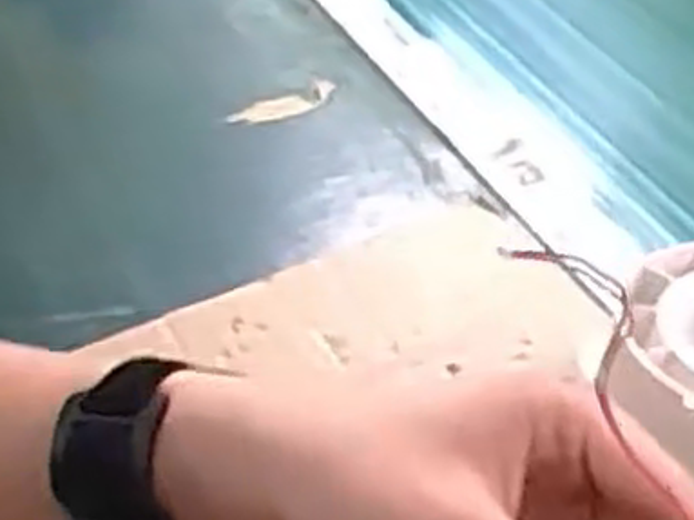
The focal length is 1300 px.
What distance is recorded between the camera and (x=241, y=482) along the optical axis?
1.224 feet

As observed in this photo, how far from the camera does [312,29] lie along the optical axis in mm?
829

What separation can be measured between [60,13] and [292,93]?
0.210 meters

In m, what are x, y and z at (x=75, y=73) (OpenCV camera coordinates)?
(-0.174, -0.120, 0.847)

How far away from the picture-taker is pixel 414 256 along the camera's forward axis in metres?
0.661

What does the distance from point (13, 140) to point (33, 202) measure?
0.055 meters

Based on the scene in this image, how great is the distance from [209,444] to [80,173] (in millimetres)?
448

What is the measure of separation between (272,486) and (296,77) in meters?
0.459

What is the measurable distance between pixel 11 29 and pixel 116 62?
9.2 cm

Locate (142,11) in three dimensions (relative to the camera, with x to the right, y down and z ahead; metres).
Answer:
(-0.136, -0.165, 0.876)

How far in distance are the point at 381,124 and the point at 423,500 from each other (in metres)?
0.440

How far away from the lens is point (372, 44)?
0.826 meters

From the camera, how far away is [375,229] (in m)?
0.686

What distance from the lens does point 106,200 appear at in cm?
77.0

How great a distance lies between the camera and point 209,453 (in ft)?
1.231

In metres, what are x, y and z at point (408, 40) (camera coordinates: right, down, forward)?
(0.039, -0.138, 0.827)

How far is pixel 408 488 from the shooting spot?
0.336 m

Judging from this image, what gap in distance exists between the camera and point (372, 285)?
62.9 cm
